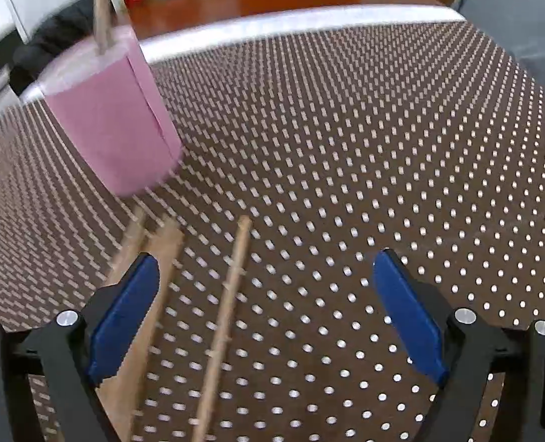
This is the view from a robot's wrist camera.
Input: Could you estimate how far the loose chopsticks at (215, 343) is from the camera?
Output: Approximately 16.0 cm.
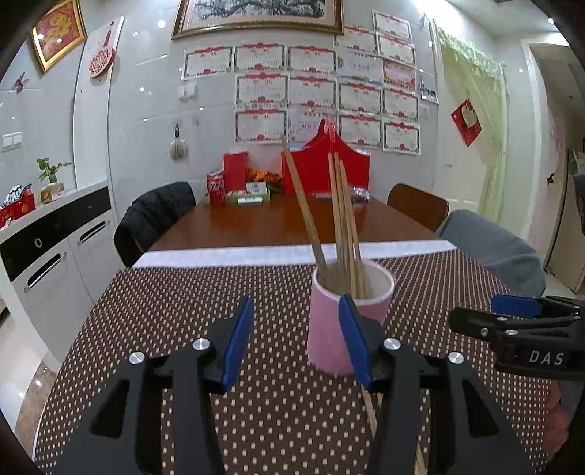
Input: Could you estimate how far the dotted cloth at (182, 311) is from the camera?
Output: Approximately 30.4 cm.
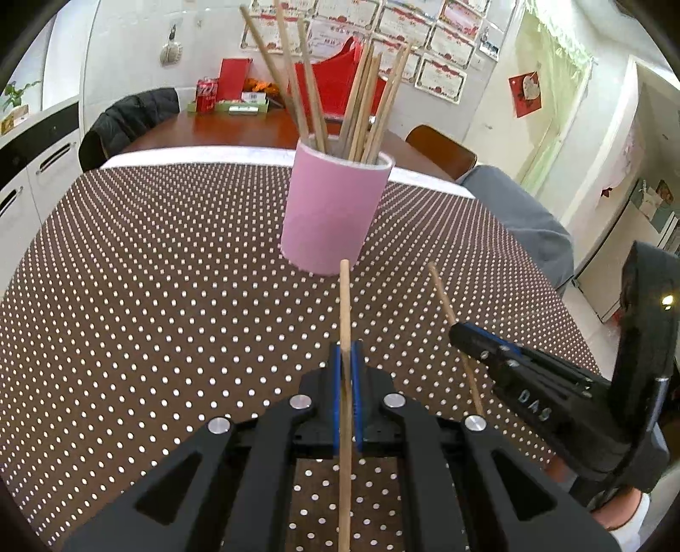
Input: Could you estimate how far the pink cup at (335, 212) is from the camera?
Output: Approximately 20.0 cm.
